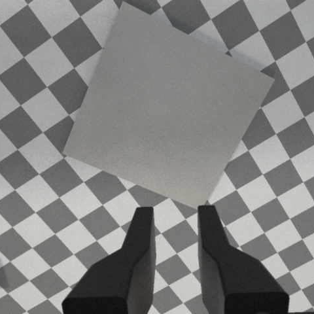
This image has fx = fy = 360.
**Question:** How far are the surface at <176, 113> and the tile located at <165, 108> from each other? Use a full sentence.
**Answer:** The actual distance between the surface at <176, 113> and the tile located at <165, 108> is close to 0.3 in.

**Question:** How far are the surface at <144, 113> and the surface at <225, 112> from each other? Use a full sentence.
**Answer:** The actual distance between the surface at <144, 113> and the surface at <225, 112> is close to 1.8 in.

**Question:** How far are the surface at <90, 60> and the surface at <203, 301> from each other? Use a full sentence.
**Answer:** The actual distance between the surface at <90, 60> and the surface at <203, 301> is close to 5.7 in.

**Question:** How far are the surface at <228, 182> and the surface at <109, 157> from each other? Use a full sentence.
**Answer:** The actual distance between the surface at <228, 182> and the surface at <109, 157> is close to 2.9 in.

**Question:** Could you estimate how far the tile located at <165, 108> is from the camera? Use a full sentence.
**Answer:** The tile located at <165, 108> sits 8.0 in from the camera.

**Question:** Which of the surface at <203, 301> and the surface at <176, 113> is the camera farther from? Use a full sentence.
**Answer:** Looking at the surface at <203, 301> and the surface at <176, 113>, the one further back is the surface at <176, 113>.

